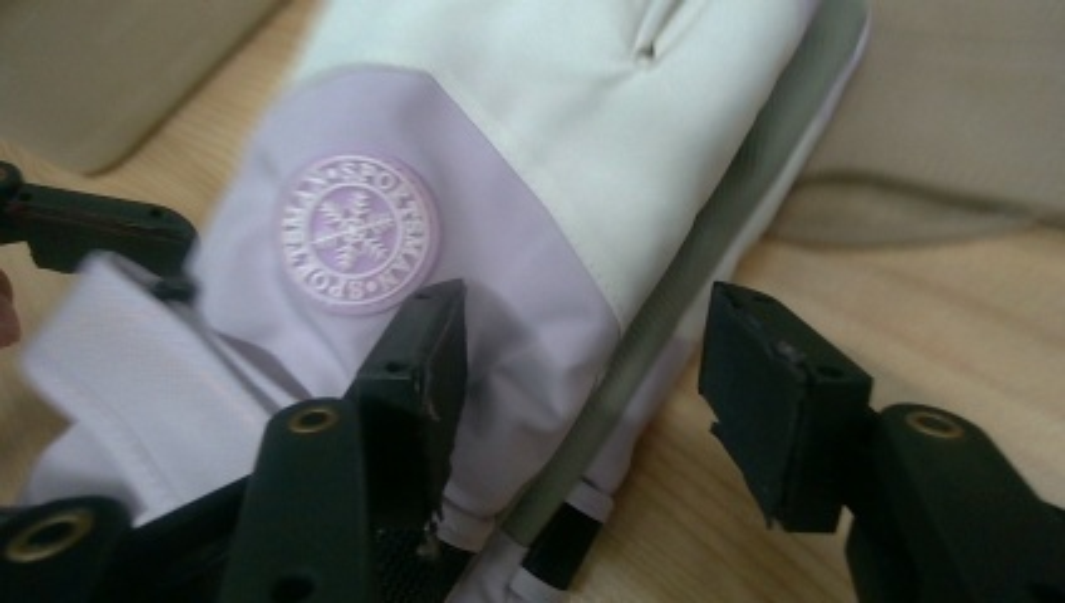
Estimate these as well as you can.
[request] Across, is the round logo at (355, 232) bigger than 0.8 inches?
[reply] Yes.
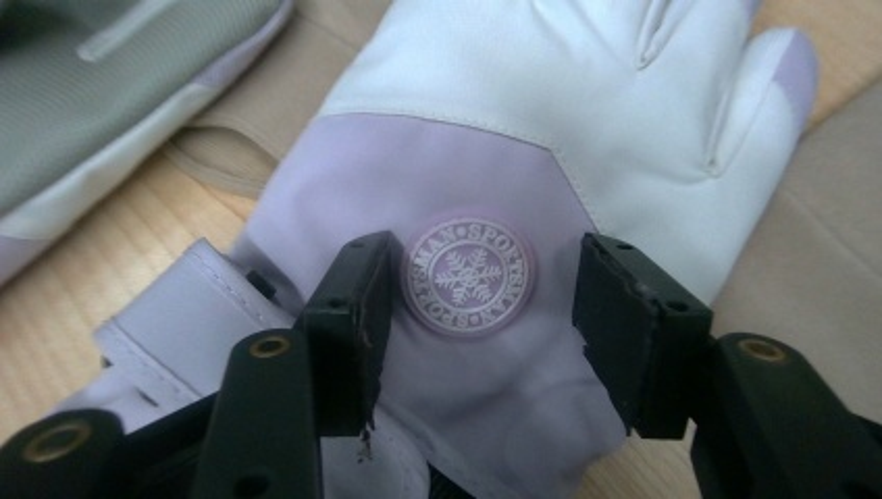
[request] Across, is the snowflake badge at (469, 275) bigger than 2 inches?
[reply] No.
